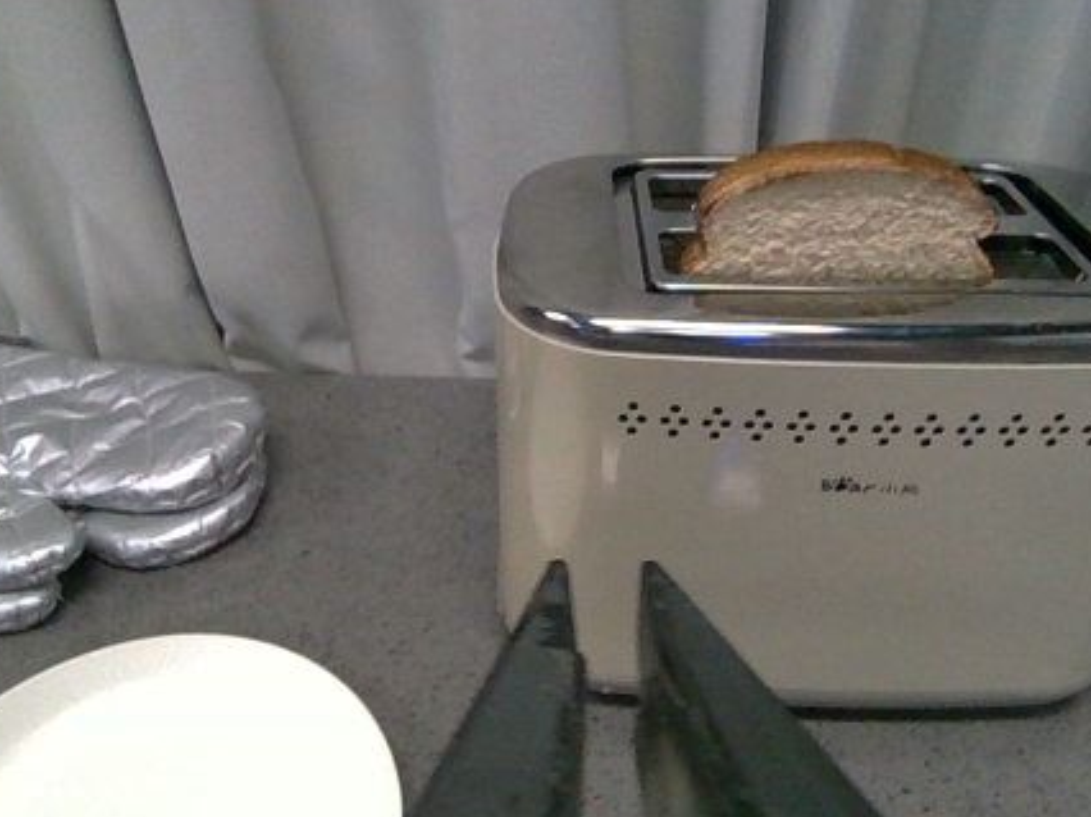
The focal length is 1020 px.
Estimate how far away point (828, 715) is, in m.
0.41
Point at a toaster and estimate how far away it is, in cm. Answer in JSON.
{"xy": [866, 475], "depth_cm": 33.9}
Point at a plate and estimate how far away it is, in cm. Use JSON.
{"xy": [124, 810], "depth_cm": 37.8}
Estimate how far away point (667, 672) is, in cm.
8.2
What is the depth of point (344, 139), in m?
0.57
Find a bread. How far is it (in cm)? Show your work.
Position in the image: (846, 221)
Opposite edges: (699, 211), (998, 218)
Size in pixels = √((998 - 699)² + (218 - 211)²) = 299 px
True size ≈ 9.5 cm
Depth = focal length × true size / size in pixels = 1020 × 9.5 / 299 = 32.4 cm
